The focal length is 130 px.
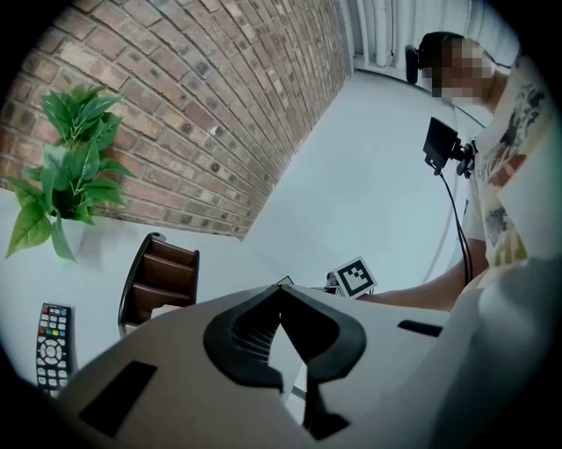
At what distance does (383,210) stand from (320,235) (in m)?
0.374

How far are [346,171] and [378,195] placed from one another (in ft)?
0.752

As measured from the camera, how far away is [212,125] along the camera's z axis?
36.7 centimetres

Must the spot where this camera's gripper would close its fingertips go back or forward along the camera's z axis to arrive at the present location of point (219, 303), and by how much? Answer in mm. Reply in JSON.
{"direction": "back", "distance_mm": 37}

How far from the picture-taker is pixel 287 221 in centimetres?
79.9

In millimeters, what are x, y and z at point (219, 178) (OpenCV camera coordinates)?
(-251, -180, 509)

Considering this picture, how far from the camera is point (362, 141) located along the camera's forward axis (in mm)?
706

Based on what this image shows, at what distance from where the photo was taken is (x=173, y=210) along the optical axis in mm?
411

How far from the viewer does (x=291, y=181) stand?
32.67 inches

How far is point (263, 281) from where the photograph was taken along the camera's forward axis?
20.70 inches

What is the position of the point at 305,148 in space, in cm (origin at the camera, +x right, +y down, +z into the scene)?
(17.4, -50.2, 83.5)

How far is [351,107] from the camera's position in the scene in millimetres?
763

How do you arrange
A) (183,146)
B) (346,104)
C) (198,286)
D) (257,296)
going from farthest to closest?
(346,104) > (183,146) > (198,286) > (257,296)

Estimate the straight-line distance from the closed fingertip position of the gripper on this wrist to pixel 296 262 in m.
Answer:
0.656

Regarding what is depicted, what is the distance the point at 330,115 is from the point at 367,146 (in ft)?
1.272

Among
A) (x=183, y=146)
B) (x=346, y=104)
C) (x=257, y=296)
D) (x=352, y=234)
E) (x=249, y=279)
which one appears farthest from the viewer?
(x=346, y=104)

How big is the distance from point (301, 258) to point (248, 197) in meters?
0.450

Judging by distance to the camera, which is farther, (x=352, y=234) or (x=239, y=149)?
(x=352, y=234)

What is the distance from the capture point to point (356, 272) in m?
0.210

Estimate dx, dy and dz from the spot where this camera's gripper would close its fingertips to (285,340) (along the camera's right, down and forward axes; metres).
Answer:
(0.008, 0.260, 0.170)

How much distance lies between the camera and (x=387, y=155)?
0.635m

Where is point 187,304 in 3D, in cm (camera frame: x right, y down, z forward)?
(-13.9, 12.6, 15.8)

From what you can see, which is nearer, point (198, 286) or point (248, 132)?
point (198, 286)

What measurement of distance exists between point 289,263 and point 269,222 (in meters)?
0.284

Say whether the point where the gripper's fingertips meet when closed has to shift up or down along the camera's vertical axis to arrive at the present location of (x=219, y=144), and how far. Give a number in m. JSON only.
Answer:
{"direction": "up", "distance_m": 0.341}

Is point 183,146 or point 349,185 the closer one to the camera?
point 183,146

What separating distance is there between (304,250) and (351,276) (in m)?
0.528
